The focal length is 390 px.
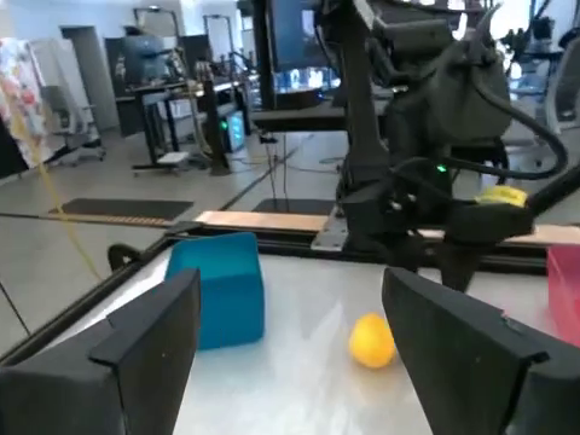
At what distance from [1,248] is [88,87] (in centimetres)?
312.9

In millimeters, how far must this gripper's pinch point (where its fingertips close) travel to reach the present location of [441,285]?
37

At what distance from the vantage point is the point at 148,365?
6.7cm

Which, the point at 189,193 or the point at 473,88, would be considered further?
the point at 189,193

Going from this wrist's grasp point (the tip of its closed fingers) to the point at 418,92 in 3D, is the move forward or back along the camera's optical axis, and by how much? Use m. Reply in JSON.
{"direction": "forward", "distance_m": 0.236}

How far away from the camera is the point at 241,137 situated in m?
4.880

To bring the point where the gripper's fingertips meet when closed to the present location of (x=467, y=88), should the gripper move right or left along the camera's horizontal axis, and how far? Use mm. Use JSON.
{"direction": "right", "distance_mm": 135}

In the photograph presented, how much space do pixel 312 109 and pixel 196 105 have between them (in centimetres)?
344.6

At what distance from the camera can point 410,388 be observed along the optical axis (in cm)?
39.1

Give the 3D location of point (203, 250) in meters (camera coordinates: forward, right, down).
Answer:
(0.600, -0.135, 0.052)

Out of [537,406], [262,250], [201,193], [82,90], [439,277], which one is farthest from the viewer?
[82,90]

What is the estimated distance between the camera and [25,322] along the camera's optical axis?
1.970 metres

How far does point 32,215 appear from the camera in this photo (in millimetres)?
3523

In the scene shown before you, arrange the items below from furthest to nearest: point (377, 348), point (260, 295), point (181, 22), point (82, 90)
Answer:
point (82, 90) → point (181, 22) → point (260, 295) → point (377, 348)

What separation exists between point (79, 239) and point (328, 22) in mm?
2954

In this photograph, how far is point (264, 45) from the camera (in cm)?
114.8

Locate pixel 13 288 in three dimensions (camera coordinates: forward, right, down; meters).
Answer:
(2.314, -1.734, 0.444)

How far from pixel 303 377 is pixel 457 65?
0.326m

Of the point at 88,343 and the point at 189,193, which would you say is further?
the point at 189,193

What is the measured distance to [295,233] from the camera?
701 millimetres

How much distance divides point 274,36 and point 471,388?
3.916 feet

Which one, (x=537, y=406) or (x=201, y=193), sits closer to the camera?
(x=537, y=406)

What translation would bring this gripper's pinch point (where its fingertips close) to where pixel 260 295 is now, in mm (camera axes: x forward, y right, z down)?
(335, -36, 69)

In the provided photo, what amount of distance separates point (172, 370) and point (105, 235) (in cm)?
324.1

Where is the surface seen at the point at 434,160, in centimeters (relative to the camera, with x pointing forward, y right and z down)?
(37.2, 13.3, -5.3)

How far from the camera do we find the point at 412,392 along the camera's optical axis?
0.387 metres

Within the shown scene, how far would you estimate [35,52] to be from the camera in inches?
184.71
